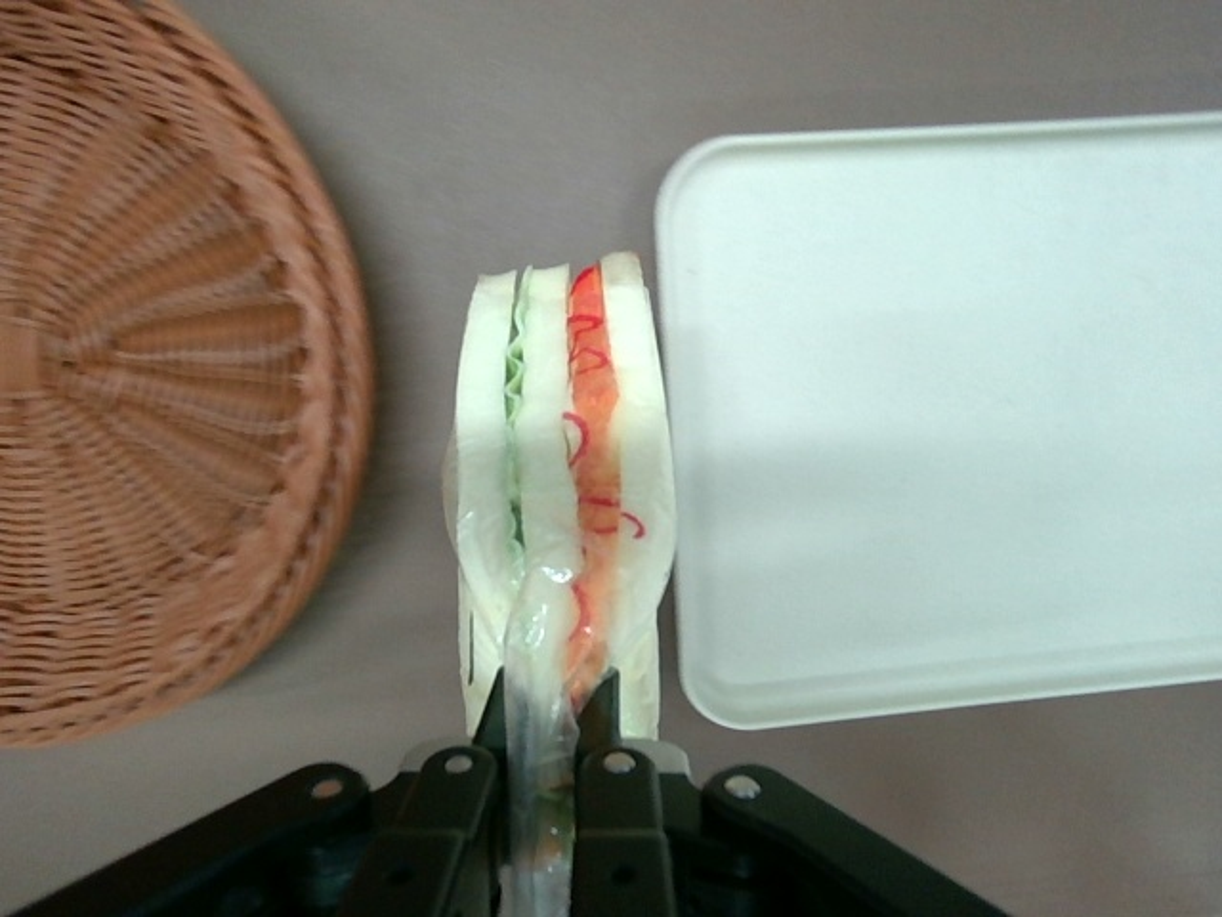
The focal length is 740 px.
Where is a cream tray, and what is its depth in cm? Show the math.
Pixel: (955, 402)
Endpoints: (936, 128), (964, 706)
Apparent size = sqrt((964 - 936)**2 + (706 - 128)**2) = 579 px
Actual size ~ 27.1 cm
Distance = focal length * actual size / apparent size = 740 * 27.1 / 579 = 34.6 cm
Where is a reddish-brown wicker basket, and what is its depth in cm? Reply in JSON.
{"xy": [153, 362], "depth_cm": 29.6}
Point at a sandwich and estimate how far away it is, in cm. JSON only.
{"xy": [564, 495], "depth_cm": 15.5}
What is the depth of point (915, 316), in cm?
33.0
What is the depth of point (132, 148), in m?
0.280
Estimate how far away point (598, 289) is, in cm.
19.2
